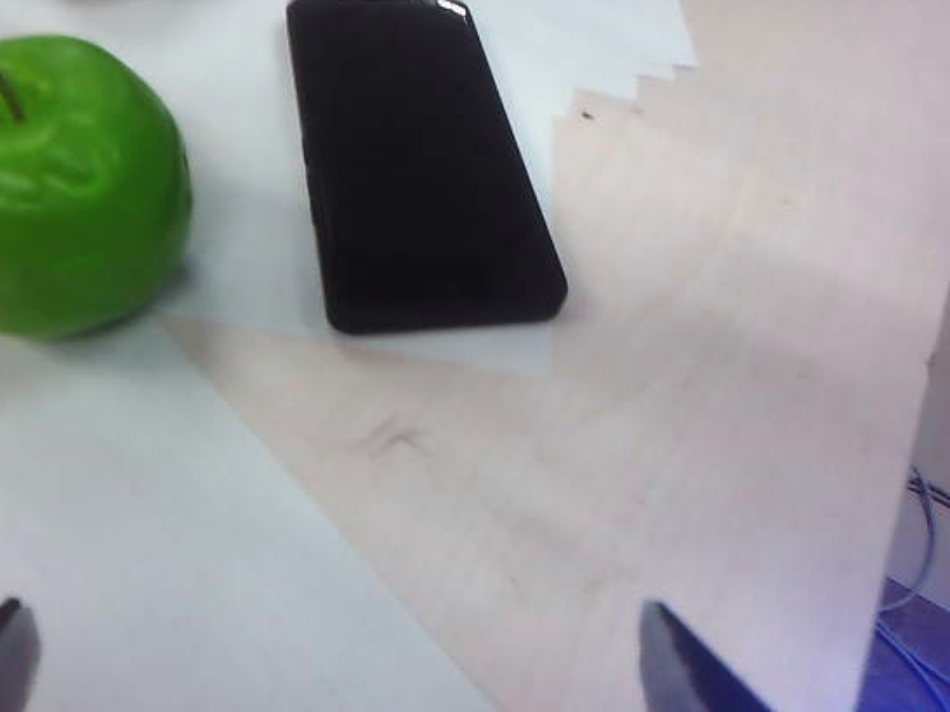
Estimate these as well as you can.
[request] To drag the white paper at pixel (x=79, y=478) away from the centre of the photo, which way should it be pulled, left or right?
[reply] left
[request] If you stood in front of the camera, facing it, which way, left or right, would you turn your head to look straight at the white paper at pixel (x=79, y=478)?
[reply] right
